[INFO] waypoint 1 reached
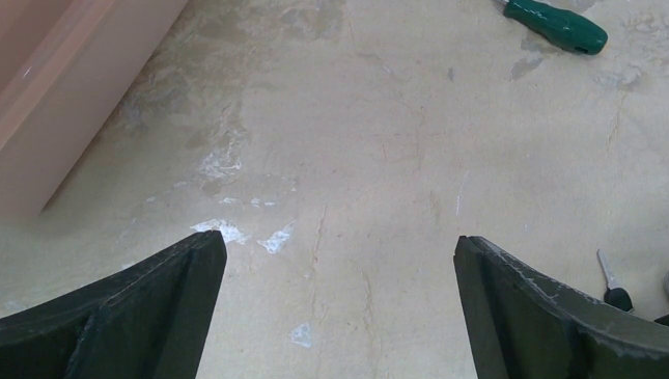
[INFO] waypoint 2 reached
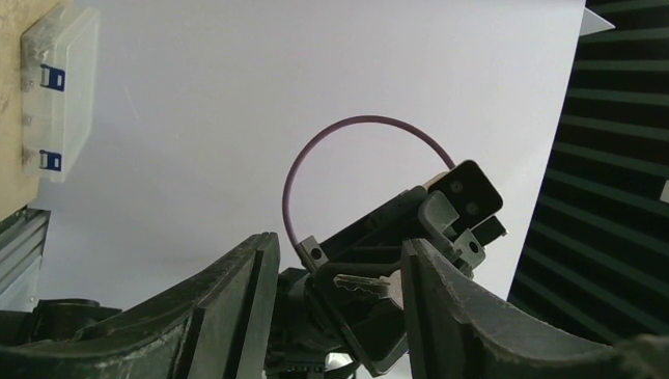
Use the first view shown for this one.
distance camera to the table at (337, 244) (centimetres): 34
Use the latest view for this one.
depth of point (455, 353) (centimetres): 7
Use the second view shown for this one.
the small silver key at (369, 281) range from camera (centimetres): 20
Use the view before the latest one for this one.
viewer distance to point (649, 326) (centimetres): 7
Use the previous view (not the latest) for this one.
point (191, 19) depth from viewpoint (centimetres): 36
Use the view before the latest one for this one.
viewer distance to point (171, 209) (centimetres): 34
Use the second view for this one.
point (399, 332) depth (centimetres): 20
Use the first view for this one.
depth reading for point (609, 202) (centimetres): 35
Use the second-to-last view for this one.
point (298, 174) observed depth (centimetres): 34
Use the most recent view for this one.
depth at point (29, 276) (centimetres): 70
